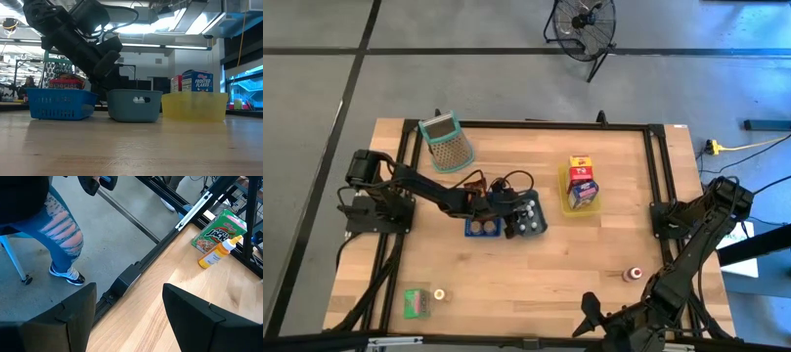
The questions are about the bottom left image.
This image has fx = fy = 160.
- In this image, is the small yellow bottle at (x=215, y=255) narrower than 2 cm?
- No.
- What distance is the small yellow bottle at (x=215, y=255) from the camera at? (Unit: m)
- 0.41 m.
